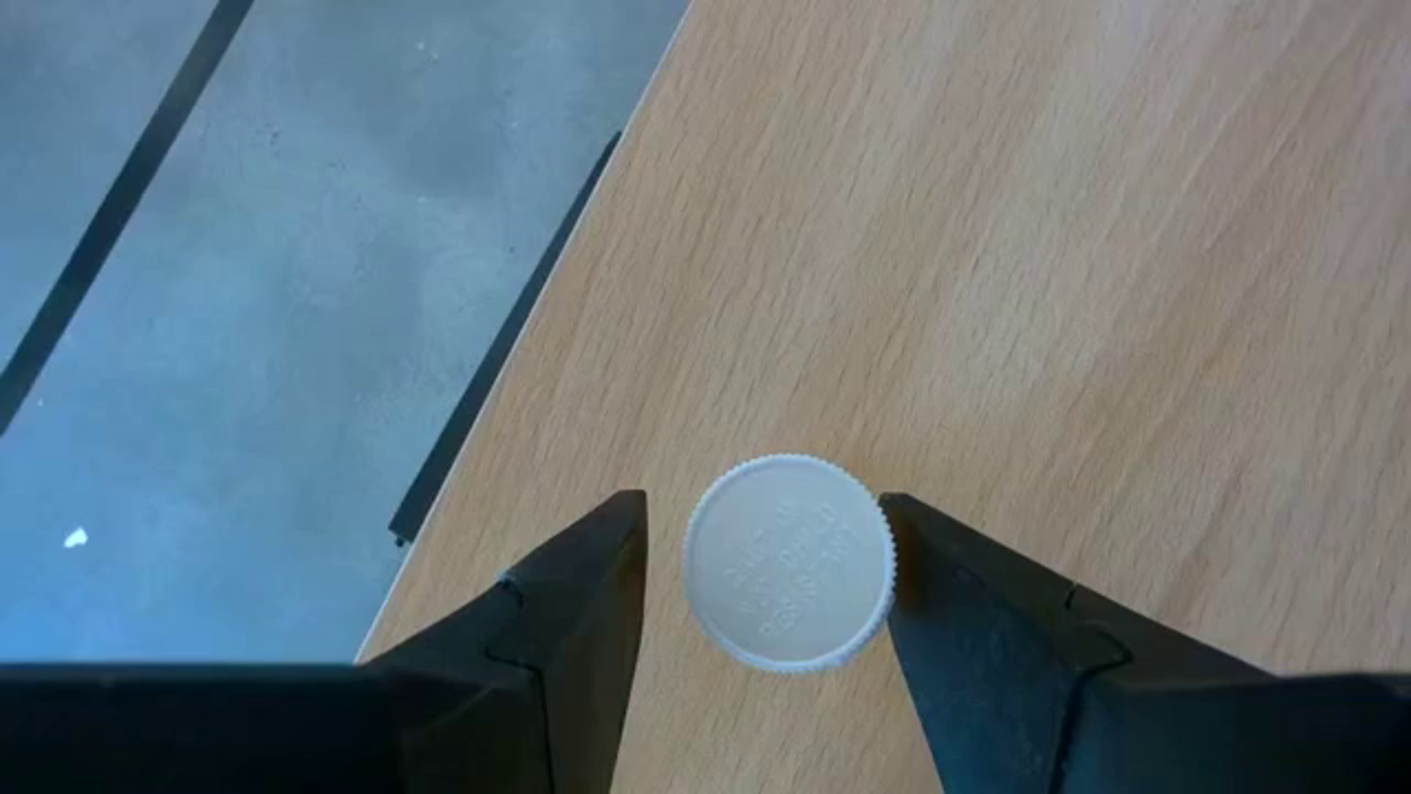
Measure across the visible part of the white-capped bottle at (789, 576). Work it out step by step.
Physical size: about 2.4 cm
Endpoints: (789, 455), (789, 671)
Size in the image = 671 - 455 = 216 px
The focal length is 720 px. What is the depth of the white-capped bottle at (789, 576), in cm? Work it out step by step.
Depth = focal length * physical size / size in the image = 720 * 2.4 / 216 = 8.0 cm
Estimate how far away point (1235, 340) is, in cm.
14.2
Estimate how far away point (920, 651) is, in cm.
8.9
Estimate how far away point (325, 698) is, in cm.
3.4
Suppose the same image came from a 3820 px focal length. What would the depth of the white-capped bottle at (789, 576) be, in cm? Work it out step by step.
Depth = focal length * physical size / size in the image = 3820 * 2.4 / 216 = 42.4 cm
